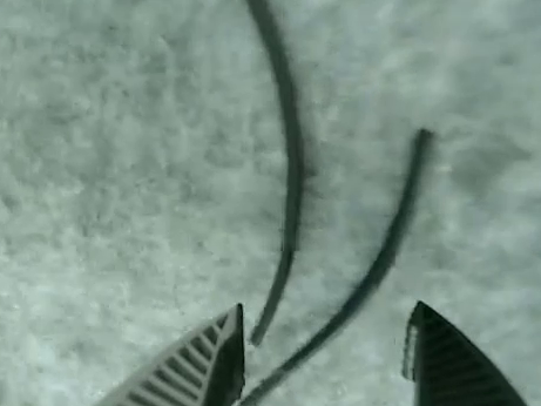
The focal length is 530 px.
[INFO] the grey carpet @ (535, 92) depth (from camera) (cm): 12.6
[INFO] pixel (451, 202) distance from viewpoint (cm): 13.6
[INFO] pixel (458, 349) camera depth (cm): 10.6
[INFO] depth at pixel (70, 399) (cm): 17.3
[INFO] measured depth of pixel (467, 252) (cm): 13.9
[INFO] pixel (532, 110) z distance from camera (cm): 12.7
